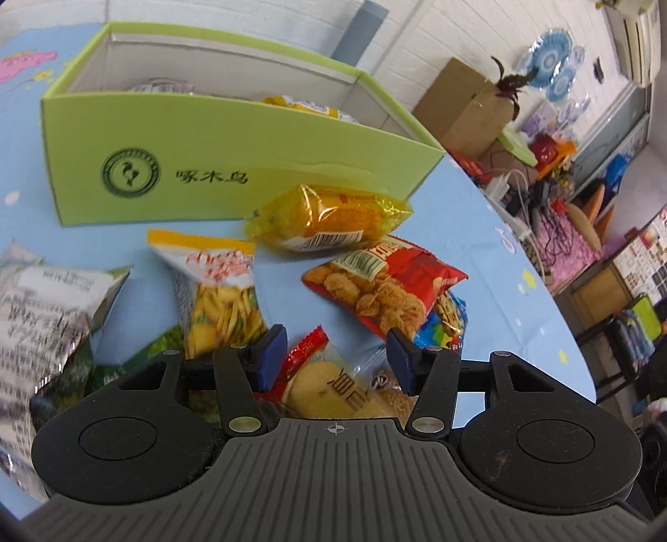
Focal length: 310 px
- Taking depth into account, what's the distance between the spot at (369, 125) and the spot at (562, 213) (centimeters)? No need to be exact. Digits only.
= 177
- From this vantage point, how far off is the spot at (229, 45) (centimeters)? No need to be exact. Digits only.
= 23
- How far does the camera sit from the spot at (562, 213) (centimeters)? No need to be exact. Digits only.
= 149
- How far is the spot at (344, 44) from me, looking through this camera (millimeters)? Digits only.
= 547
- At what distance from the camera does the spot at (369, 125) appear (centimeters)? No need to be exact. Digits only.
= 31
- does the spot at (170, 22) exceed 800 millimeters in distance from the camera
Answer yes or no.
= No.
